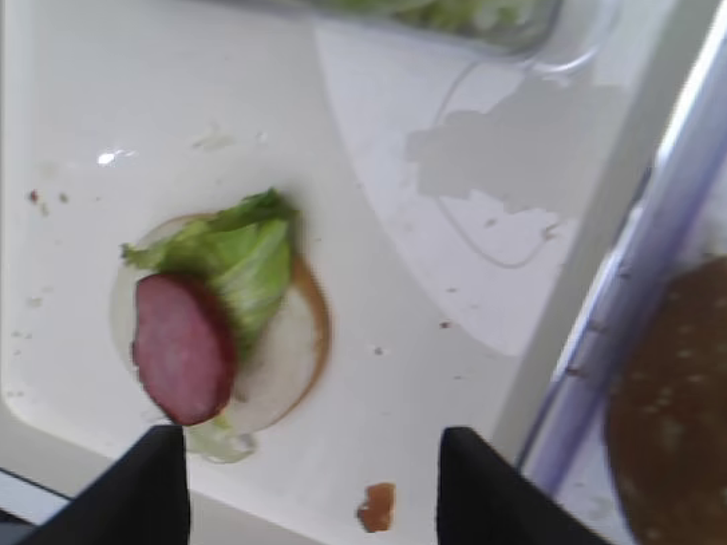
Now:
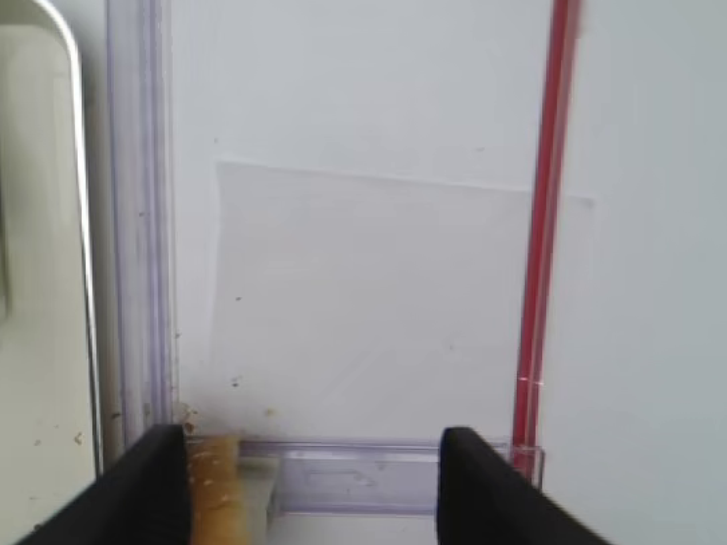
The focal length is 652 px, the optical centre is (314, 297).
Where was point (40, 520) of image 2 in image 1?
[447, 320]
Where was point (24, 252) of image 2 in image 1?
out of view
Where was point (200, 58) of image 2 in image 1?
out of view
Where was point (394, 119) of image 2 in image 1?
out of view
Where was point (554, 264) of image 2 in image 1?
out of view
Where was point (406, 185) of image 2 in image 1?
out of view
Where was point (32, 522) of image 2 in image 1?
[436, 320]
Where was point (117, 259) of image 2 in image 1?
out of view
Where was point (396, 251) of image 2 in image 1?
out of view
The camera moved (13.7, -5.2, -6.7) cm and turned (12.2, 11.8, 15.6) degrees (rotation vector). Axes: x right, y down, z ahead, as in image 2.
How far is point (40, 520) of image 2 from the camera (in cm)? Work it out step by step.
In image 1: (447, 320)
Lens distortion: small
Corrected for the turn = (447, 320) rotated by (-12.2, -11.8, -15.6) degrees = (334, 440)
Disparity in x = 334 − 40 = 294 px
Pixels from centre = 334 − 314 = 20 px
Depth = (focal length × move right − pixels from centre × move ahead) ÷ disparity = (652 × 13.7 − 20 × (-6.7)) ÷ 294 = (8932.4 − (-134)) ÷ 294 = 9066.4 ÷ 294 = 30.8 cm
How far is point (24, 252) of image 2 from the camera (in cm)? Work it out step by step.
In image 1: out of view, so can't triangulate
Depth ≈ 28.5 cm
